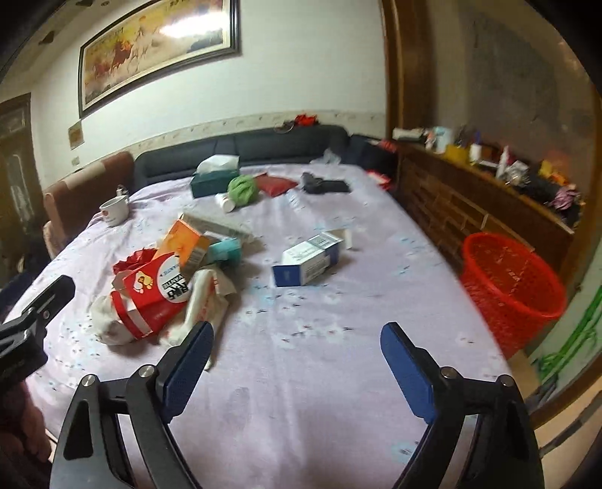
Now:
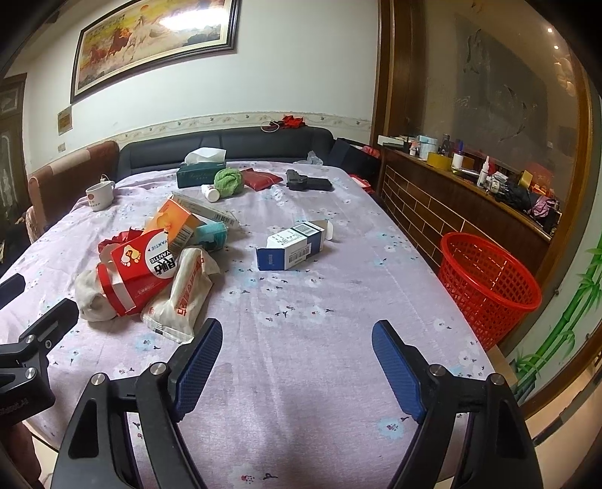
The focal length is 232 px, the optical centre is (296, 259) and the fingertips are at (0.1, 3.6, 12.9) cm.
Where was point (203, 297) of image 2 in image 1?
[219, 319]
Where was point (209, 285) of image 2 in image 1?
[225, 306]
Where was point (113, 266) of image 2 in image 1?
[126, 293]
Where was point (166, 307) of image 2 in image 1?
[181, 331]
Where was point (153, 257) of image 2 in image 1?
[165, 283]
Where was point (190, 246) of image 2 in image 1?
[204, 267]
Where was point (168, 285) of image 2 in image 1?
[182, 309]
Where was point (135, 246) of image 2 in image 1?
[147, 271]
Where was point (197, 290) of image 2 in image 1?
[212, 312]
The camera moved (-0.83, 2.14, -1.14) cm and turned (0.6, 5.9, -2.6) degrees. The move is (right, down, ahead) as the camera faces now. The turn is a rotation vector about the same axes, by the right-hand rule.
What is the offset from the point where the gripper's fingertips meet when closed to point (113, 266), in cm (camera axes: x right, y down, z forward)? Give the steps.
Same point in image 1: (126, 293)
Lens distortion: too large to triangulate
Depth by eye ~ 18.4 cm
Right of the camera ~ -18.9 cm
Down from the camera ~ 0.7 cm
From the fingertips = (right, down, depth) - fingertips = (-18.9, 0.7, 18.4) - (0.1, 3.6, 12.9) = (-19.0, -2.9, 5.5) cm
Would the fingertips close on that exact spot? no
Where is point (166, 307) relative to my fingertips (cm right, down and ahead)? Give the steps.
Same point in image 1: (181, 331)
Lens distortion: too large to triangulate
Depth by eye ~ 19.4 cm
Right of the camera ~ -12.5 cm
Down from the camera ~ 4.5 cm
From the fingertips = (right, down, depth) - fingertips = (-12.5, 4.5, 19.4) - (0.1, 3.6, 12.9) = (-12.6, 0.9, 6.5) cm
Would the fingertips close on that exact spot? no
